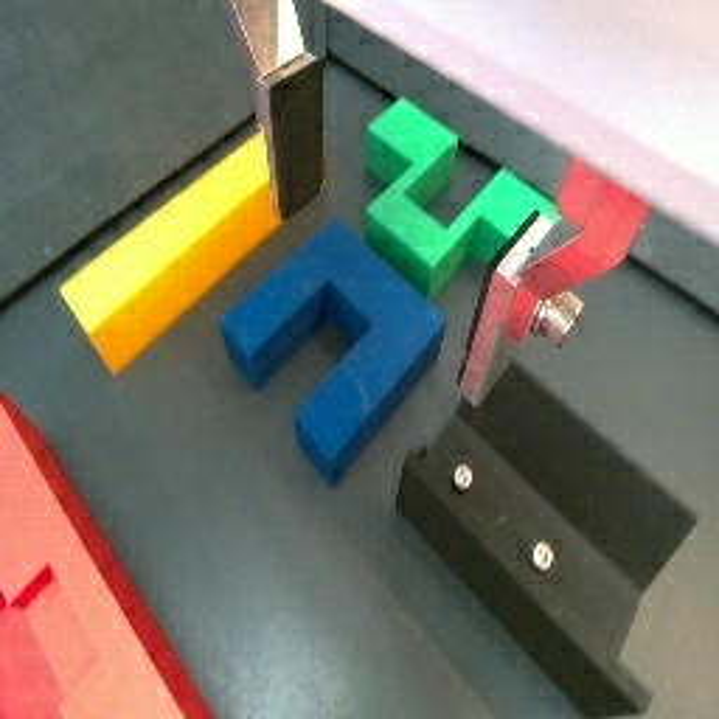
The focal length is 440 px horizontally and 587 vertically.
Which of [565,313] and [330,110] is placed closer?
[565,313]

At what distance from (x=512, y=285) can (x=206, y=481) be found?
204 millimetres

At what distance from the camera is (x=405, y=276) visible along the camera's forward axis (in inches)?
12.46

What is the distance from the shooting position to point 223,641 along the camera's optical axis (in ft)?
0.73

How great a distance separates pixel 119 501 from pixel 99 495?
0.01 m

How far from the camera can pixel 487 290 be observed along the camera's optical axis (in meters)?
0.12

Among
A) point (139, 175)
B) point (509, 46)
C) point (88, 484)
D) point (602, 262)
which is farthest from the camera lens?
point (139, 175)

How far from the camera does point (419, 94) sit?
403 millimetres

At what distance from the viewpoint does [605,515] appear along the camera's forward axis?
23.2cm

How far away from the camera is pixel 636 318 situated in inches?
12.29

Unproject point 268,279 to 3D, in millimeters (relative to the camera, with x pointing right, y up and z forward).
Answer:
(-54, 40, 285)

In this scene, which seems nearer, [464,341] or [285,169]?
[285,169]

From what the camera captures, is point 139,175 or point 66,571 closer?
point 66,571

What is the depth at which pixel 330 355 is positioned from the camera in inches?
11.67

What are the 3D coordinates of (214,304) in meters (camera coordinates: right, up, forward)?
(-0.097, 0.031, 0.313)

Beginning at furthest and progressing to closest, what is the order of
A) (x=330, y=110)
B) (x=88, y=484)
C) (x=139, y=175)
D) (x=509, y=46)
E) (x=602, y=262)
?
(x=330, y=110)
(x=139, y=175)
(x=88, y=484)
(x=602, y=262)
(x=509, y=46)

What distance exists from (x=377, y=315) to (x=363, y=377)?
3.5 centimetres

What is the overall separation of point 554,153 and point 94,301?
346 mm

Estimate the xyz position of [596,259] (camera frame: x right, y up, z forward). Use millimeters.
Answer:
(53, 17, 94)

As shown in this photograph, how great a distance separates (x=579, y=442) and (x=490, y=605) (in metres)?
0.08

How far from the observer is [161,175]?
35.7 cm

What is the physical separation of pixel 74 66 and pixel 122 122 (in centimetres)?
3.9

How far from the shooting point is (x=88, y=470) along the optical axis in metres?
0.26
